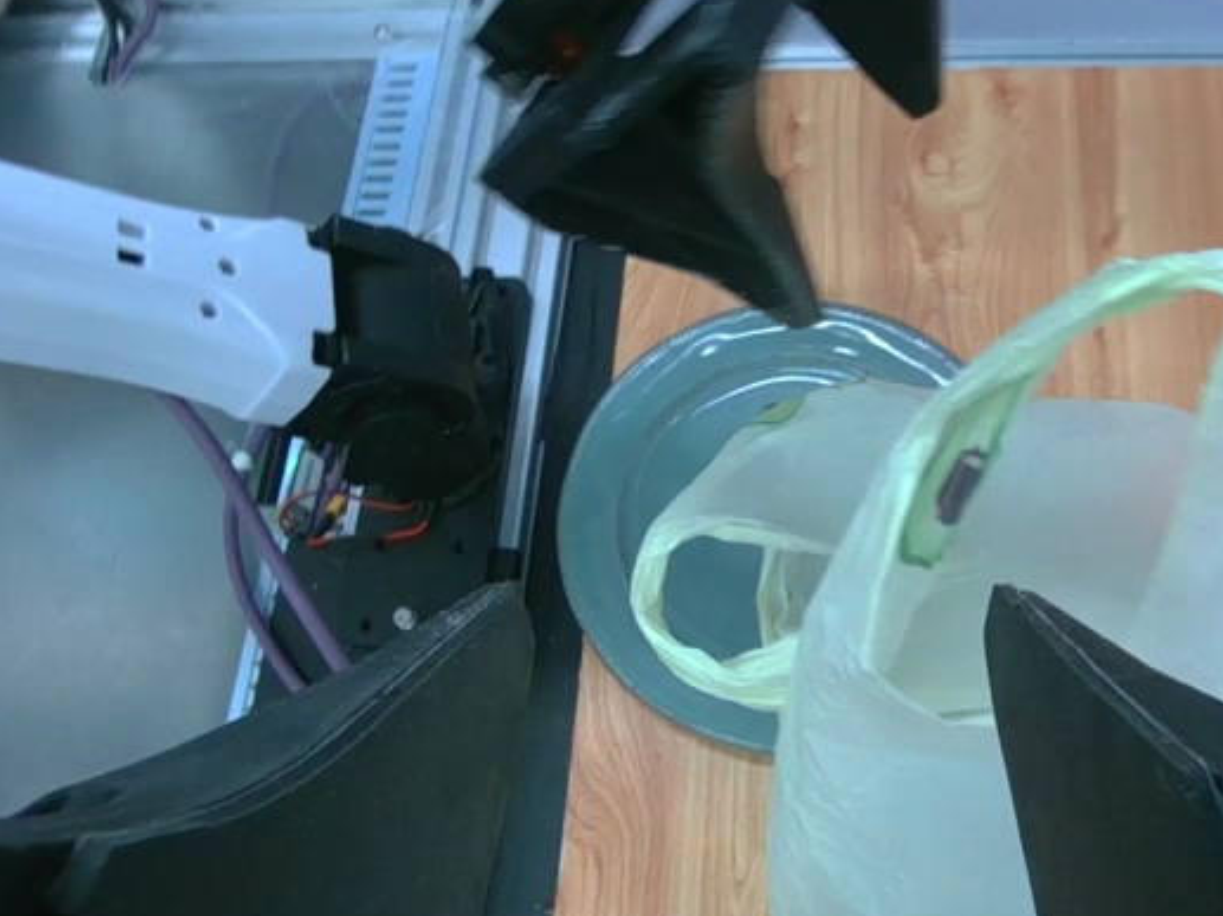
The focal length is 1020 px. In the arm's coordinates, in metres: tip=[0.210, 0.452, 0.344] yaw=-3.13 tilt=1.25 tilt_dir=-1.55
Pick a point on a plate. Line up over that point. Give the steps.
Plate: pixel (736, 365)
Going straight down, the gripper lands at: (796, 795)
Offset right in the image ≈ -0.028 m
Offset up in the image ≈ 0.208 m
Image right, in the arm's axes = (cos(yaw), sin(yaw)) = (cos(-3.13), sin(-3.13)) = (-1.000, -0.012)
Image up, in the arm's axes = (-sin(yaw), cos(yaw)) = (0.012, -1.000)
Move = offset right × image right + offset up × image up = -0.028 × (-1.000, -0.012) + 0.208 × (0.012, -1.000) = (0.030, -0.208) m
New position = tip + move = (0.210, 0.452) + (0.030, -0.208) = (0.240, 0.244) m
Distance to move = √(0.030² + (-0.208)²) = 0.210 m
Lined up before the move (within 0.02 m)? 0.210 ≥ 0.02, so no
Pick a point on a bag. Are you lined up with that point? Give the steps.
Bag: pixel (1051, 507)
Going straight down, the gripper lands at: (796, 795)
Offset right in the image ≈ 0.095 m
Offset up in the image ≈ 0.091 m
Image right, in the arm's axes = (cos(yaw), sin(yaw)) = (cos(-3.13), sin(-3.13)) = (-1.000, -0.012)
Image up, in the arm's axes = (-sin(yaw), cos(yaw)) = (0.012, -1.000)
Move = offset right × image right + offset up × image up = 0.095 × (-1.000, -0.012) + 0.091 × (0.012, -1.000) = (-0.094, -0.092) m
New position = tip + move = (0.210, 0.452) + (-0.094, -0.092) = (0.116, 0.360) m
Distance to move = √((-0.094)² + (-0.092)²) = 0.132 m
Lined up (within 0.02 m)? 0.132 ≥ 0.02, so no
